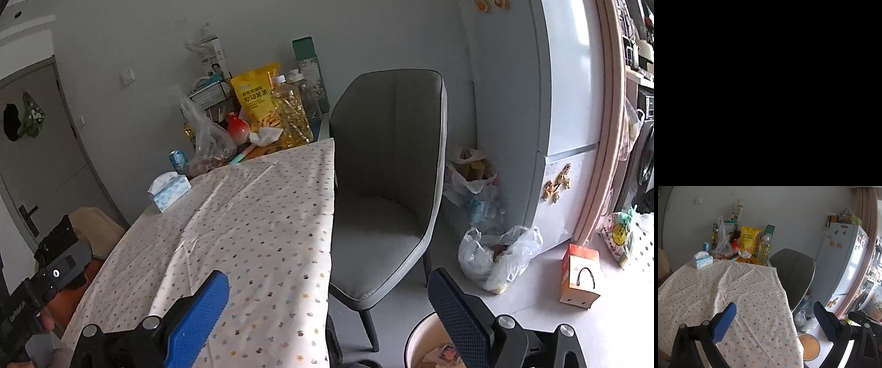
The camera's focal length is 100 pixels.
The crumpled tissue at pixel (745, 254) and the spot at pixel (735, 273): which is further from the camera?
the crumpled tissue at pixel (745, 254)
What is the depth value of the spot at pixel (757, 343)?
23.8 cm
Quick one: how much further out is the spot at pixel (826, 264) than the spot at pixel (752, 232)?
23.3 cm
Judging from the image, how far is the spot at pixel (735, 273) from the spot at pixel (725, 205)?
90.8 cm
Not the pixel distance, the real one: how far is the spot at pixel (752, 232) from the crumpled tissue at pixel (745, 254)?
23.2 cm
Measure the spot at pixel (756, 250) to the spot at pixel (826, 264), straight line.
88.5 cm
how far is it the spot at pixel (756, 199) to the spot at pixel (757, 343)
124.9 cm
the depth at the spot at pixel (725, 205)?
82.1 cm
